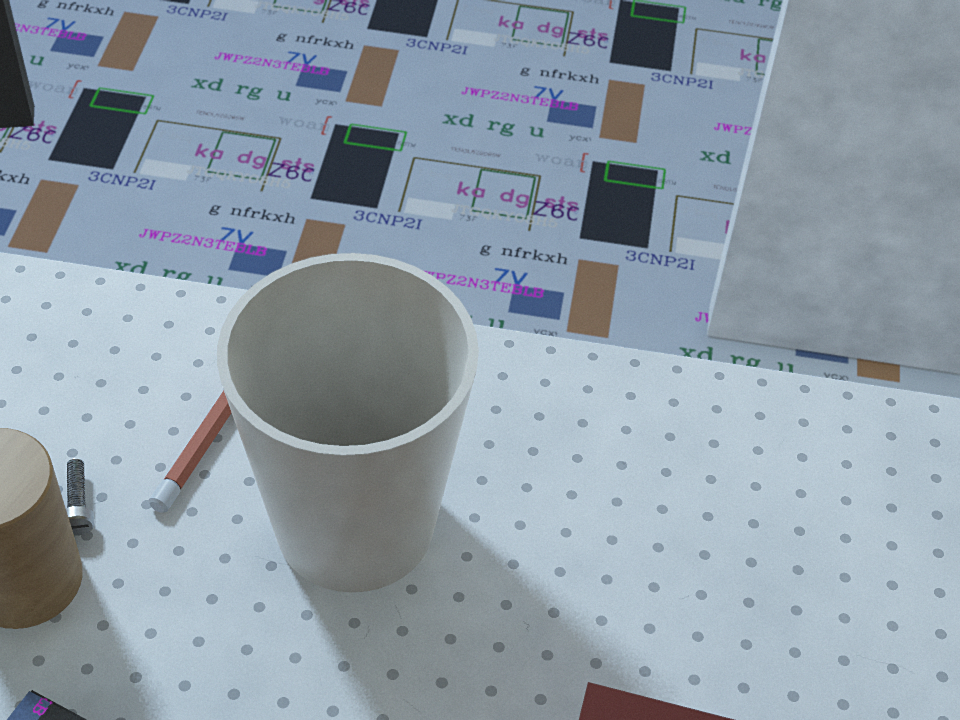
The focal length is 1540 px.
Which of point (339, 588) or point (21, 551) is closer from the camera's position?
point (21, 551)

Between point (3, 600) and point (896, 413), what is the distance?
1.030 ft

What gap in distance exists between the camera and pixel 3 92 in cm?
41.2

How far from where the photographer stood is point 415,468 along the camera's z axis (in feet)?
1.452

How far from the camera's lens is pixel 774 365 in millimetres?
1781

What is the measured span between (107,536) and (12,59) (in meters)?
0.174

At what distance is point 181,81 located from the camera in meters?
2.048

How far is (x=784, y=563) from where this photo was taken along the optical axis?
515 millimetres

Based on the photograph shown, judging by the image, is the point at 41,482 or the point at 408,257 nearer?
the point at 41,482

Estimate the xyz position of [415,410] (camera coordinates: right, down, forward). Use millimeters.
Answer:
(-21, 16, 502)

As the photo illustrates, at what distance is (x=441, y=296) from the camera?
1.515 feet

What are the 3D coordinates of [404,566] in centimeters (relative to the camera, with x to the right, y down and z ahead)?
(-2.4, 6.7, 49.8)

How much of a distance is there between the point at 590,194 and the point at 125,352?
142.6 centimetres

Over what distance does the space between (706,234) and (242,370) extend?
4.919 feet

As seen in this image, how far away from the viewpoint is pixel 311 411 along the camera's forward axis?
1.663ft

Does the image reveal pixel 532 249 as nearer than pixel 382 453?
No

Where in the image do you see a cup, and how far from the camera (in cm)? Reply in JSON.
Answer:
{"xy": [349, 387], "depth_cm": 50.5}

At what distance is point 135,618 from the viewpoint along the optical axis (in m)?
0.492
